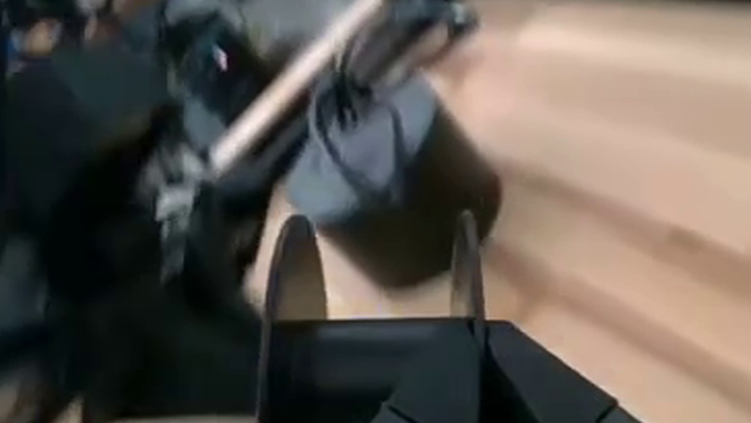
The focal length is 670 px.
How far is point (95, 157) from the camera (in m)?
0.21
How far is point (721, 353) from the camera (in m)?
0.26
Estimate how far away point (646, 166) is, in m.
0.34
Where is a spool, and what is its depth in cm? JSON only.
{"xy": [430, 182], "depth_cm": 34.9}
